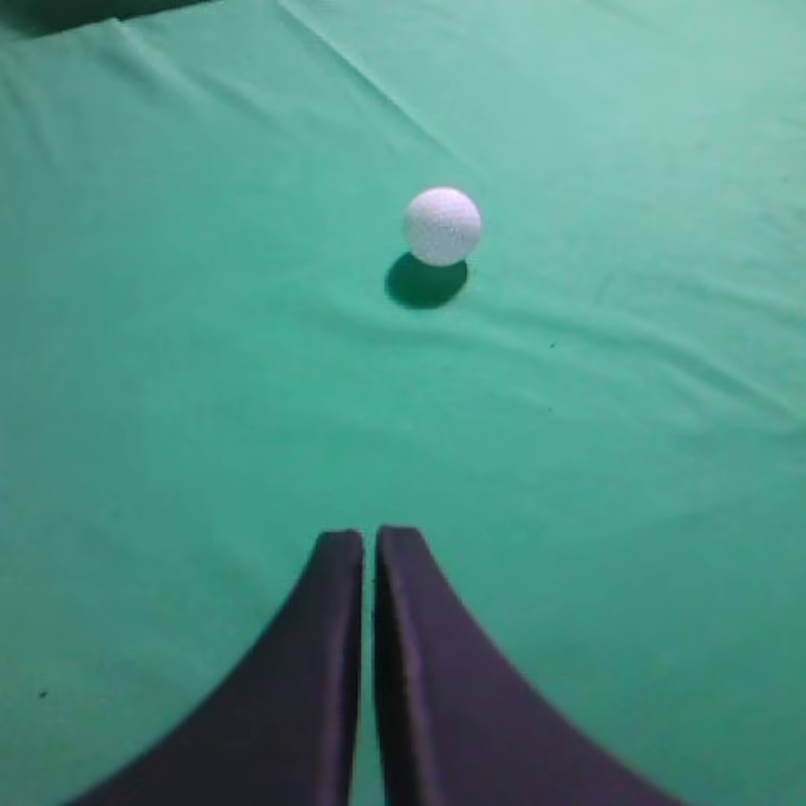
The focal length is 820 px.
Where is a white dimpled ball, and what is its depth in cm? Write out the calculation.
Pixel: (442, 217)
Edges: (443, 188), (443, 266)
Apparent size = 266 − 188 = 78 px
Physical size ≈ 3.8 cm
Distance = focal length × physical size ÷ apparent size = 820 × 3.8 ÷ 78 = 39.9 cm
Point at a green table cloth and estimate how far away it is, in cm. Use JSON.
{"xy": [116, 235], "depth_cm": 46.2}
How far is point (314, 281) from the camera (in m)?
0.430
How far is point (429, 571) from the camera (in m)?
0.103
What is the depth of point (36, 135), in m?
0.542
